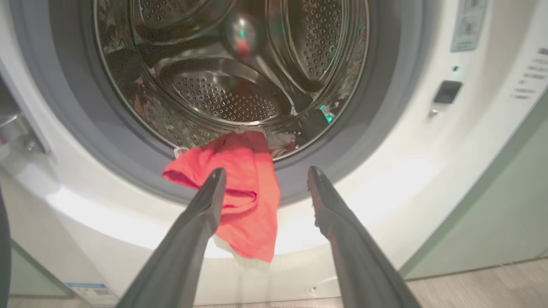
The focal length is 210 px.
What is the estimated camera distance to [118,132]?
225 millimetres

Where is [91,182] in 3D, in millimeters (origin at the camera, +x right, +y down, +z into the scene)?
(-202, 38, 228)

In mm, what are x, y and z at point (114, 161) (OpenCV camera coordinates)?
(-166, 14, 217)

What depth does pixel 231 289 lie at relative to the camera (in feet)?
1.248

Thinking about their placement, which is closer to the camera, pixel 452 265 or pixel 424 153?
pixel 424 153

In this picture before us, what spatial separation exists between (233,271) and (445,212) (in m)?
0.331

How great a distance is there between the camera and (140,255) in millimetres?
294

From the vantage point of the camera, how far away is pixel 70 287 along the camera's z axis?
35.7cm

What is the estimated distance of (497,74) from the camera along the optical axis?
176 millimetres

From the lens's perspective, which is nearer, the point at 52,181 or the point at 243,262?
the point at 52,181

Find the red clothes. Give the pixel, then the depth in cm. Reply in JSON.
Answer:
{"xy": [248, 171], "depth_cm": 27.7}

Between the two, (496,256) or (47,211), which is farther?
(496,256)

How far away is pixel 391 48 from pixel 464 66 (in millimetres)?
73

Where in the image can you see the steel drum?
[223,94]

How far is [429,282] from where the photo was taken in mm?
516

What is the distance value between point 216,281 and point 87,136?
30.2cm

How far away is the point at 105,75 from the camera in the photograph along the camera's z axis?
8.79 inches

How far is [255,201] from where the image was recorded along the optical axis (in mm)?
248

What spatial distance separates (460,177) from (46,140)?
1.474 ft
